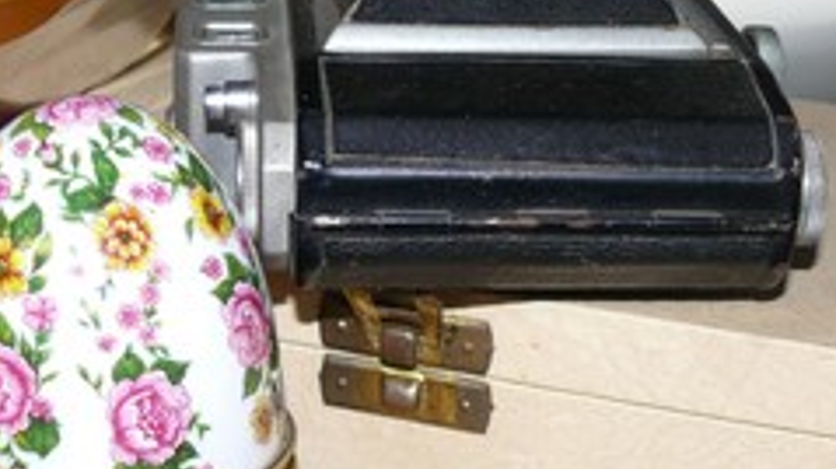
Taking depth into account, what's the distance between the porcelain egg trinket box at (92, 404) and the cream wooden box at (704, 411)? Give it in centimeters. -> Around 13.3 cm.
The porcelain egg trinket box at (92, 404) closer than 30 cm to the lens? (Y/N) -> N
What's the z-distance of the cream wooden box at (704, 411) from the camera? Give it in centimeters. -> Approximately 63.8 cm.
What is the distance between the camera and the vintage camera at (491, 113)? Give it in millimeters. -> The depth is 621 mm.
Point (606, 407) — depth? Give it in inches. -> Roughly 25.4 in.
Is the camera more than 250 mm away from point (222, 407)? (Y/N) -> Y
